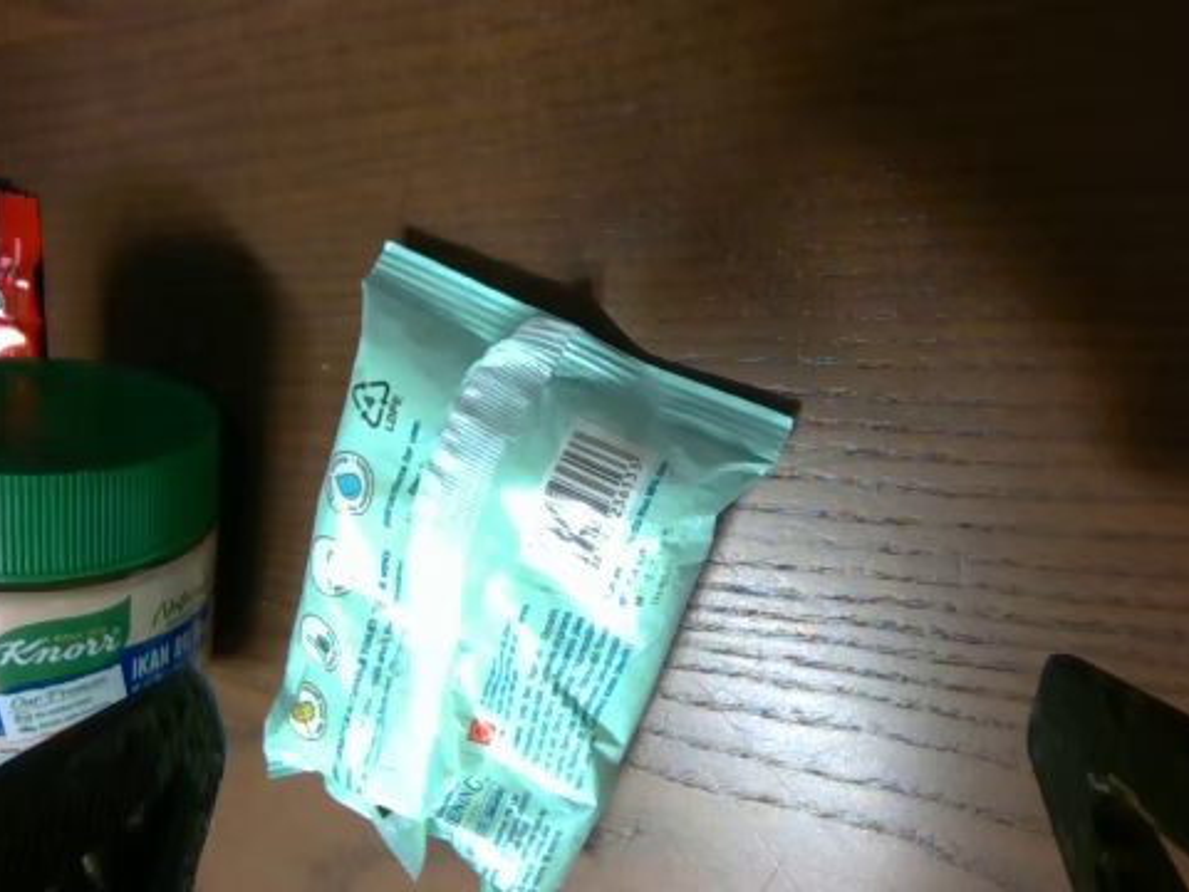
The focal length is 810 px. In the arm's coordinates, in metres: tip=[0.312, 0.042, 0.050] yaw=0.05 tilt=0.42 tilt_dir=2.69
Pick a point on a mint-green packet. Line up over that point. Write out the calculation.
Mint-green packet: at (538, 469)
Where the gripper would land: (736, 555)
Error right in the image ≈ -0.032 m
Error up in the image ≈ 0.018 m
Image right, in the arm's axes = (cos(yaw), sin(yaw)) = (cos(0.05), sin(0.05)) = (0.999, 0.050)
Image up, in the arm's axes = (-sin(yaw), cos(yaw)) = (-0.050, 0.999)
Move = error right × image right + error up × image up = -0.032 × (0.999, 0.050) + 0.018 × (-0.050, 0.999) = (-0.033, 0.016) m
New position = tip + move = (0.312, 0.042) + (-0.033, 0.016) = (0.279, 0.058) m
Distance to move = √((-0.033)² + 0.016²) = 0.037 m
Lined up before moving (within 0.02 m)? 0.037 ≥ 0.02, so no
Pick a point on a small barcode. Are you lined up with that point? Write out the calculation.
Small barcode: at (595, 479)
Where the gripper would land: (736, 555)
Error right in the image ≈ -0.021 m
Error up in the image ≈ 0.017 m
Image right, in the arm's axes = (cos(yaw), sin(yaw)) = (cos(0.05), sin(0.05)) = (0.999, 0.050)
Image up, in the arm's axes = (-sin(yaw), cos(yaw)) = (-0.050, 0.999)
Move = error right × image right + error up × image up = -0.021 × (0.999, 0.050) + 0.017 × (-0.050, 0.999) = (-0.022, 0.016) m
New position = tip + move = (0.312, 0.042) + (-0.022, 0.016) = (0.290, 0.058) m
Distance to move = √((-0.022)² + 0.016²) = 0.027 m
Lined up (within 0.02 m)? 0.027 ≥ 0.02, so no
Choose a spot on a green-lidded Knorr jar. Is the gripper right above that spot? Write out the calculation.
Green-lidded Knorr jar: at (28, 469)
Where the gripper would land: (736, 555)
Error right in the image ≈ -0.120 m
Error up in the image ≈ 0.017 m
Image right, in the arm's axes = (cos(yaw), sin(yaw)) = (cos(0.05), sin(0.05)) = (0.999, 0.050)
Image up, in the arm's axes = (-sin(yaw), cos(yaw)) = (-0.050, 0.999)
Move = error right × image right + error up × image up = -0.120 × (0.999, 0.050) + 0.017 × (-0.050, 0.999) = (-0.121, 0.011) m
New position = tip + move = (0.312, 0.042) + (-0.121, 0.011) = (0.191, 0.053) m
Distance to move = √((-0.121)² + 0.011²) = 0.121 m
Lined up (within 0.02 m)? 0.121 ≥ 0.02, so no
